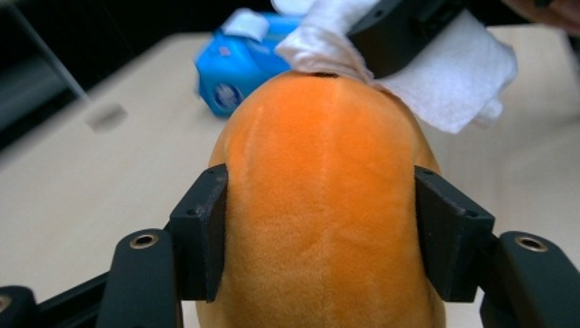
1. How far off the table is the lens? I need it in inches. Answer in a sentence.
The camera is 7.4in above the table.
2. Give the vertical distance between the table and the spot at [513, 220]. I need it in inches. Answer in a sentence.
The spot at [513, 220] is 0.0in above the table.
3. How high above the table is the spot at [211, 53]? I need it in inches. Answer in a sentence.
Relative to the table, the height of the spot at [211, 53] is 2.7in.
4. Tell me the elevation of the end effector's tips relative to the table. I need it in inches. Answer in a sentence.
The tool tip's height over the table is 4.0in.
